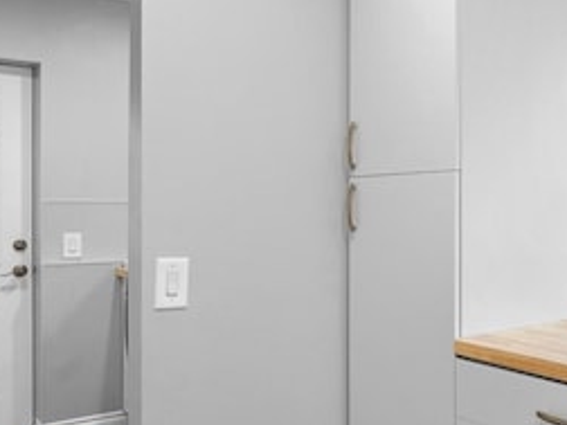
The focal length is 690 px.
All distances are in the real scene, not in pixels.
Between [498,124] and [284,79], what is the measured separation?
695mm

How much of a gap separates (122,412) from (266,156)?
256 centimetres

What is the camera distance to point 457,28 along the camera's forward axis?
1.83 metres

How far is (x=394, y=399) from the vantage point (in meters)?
2.05

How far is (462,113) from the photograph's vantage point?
5.99ft

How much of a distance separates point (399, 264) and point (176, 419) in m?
0.76

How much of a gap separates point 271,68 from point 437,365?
103cm

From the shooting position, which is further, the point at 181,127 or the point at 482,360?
the point at 181,127

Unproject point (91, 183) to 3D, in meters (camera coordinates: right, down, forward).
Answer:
(-1.02, -0.16, 4.26)

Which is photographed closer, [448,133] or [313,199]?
[448,133]

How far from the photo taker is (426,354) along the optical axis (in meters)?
1.91

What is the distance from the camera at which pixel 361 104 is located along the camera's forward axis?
2.24 metres

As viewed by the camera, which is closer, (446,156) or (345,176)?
(446,156)

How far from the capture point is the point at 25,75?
13.9 ft

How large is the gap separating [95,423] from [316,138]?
2.63 m

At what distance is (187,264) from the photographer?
6.83 ft

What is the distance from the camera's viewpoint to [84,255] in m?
4.23

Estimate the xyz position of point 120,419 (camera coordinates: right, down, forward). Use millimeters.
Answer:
(-881, 1182, 4222)

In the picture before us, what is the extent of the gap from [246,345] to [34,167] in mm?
2472

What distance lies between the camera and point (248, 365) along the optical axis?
2157 millimetres

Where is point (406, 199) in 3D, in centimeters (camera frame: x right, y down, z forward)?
(36, -4, 201)
